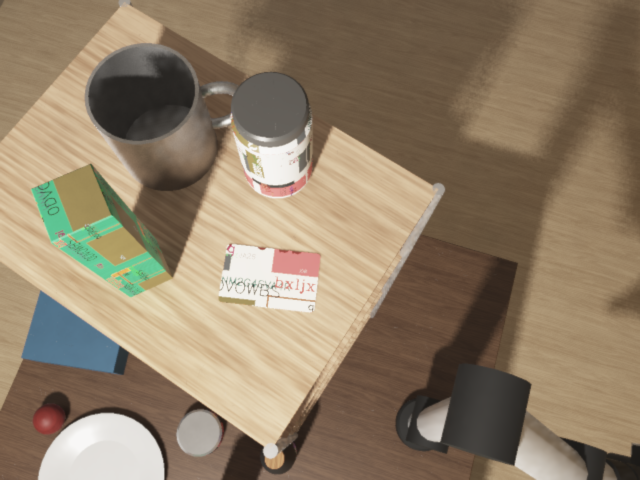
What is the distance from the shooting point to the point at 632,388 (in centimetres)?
181.7

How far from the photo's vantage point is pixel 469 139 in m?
2.041

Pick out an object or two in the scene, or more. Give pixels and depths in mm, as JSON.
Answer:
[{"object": "card", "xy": [269, 278], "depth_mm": 557}, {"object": "box", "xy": [100, 231], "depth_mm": 401}]

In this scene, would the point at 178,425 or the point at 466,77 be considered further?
the point at 466,77

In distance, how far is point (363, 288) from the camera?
1.824ft

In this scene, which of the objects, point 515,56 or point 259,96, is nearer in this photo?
point 259,96

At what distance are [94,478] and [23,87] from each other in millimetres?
1445

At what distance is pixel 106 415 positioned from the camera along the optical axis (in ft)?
3.874

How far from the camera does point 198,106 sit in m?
0.500

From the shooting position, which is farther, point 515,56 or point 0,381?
point 515,56

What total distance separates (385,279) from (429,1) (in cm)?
168.8

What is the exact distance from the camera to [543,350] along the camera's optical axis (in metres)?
1.846

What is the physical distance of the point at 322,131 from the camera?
600mm

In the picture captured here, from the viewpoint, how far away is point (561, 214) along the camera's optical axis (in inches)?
77.54

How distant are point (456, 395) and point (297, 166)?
283 mm

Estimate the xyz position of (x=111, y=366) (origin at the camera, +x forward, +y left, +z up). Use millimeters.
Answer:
(1161, 391, -237)

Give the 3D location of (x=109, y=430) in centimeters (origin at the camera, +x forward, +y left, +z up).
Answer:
(118.2, 40.2, -36.4)

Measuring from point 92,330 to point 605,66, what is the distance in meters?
1.865
